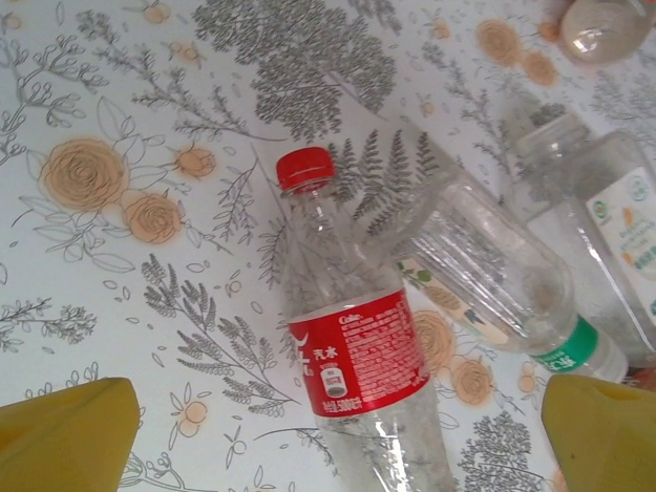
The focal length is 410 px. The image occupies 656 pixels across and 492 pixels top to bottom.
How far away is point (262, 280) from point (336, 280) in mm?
42

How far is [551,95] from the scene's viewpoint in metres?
0.323

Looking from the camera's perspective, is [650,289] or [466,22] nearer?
[650,289]

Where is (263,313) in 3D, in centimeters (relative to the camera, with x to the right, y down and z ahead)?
(-3.6, 3.8, 22.9)

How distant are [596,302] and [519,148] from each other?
4.48 inches

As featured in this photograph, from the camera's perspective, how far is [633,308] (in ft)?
0.791

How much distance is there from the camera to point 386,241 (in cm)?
23.7

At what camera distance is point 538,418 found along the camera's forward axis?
0.884 feet

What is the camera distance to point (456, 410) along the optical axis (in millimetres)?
253

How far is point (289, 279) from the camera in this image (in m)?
0.237

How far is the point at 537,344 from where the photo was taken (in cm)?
22.3

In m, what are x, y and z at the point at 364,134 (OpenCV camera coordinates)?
(0.024, -0.073, 0.267)

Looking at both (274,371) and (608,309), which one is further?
(608,309)

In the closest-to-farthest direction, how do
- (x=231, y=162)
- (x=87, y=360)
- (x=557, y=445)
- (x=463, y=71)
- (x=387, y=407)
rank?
(x=557, y=445), (x=387, y=407), (x=87, y=360), (x=231, y=162), (x=463, y=71)

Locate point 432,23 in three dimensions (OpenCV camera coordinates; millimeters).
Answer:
(78, -165, 300)

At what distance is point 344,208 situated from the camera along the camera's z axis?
255 millimetres

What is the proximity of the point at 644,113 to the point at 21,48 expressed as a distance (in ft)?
1.514

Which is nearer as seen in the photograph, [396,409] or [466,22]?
[396,409]

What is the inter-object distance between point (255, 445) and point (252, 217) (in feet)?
0.407

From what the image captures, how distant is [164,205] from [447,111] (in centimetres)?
20.1

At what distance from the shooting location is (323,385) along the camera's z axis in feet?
0.602

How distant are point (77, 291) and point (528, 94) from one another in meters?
0.335

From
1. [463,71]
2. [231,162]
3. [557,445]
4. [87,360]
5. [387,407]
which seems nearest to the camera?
[557,445]
